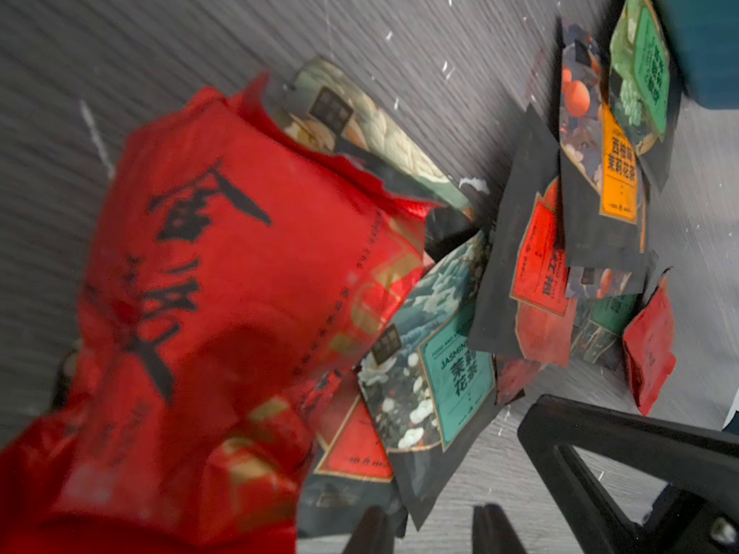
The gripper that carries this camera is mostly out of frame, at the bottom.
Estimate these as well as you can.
[request] What's the planar correction from the current tool axis to the orange label @ (x=539, y=284) (millimeters)? Leave out the unit. Use signs: + is left and up.
[reply] [-46, 30]
[request] Before approaching the green label @ (x=459, y=369), how far must I move horizontally and vertically to be lined up (millimeters)? Leave out the unit. Use signs: + is left and up.
[reply] [-13, 10]
[request] Where does the puffier red sachet @ (x=255, y=263) sit laterally compared with the fingertips (millimeters)? Leave out the unit. Use signs: + is left.
[reply] 28
[request] Along the line the hand is pointing, how far ahead of the fingertips does the orange label @ (x=539, y=284) lie (millimeters)? Leave out the unit.
[reply] 78
[request] wrist view, how much up or down to line the jaws with the puffier red sachet @ (x=255, y=263) (millimeters)? Leave out the unit. Use signs: + is up.
[reply] 67
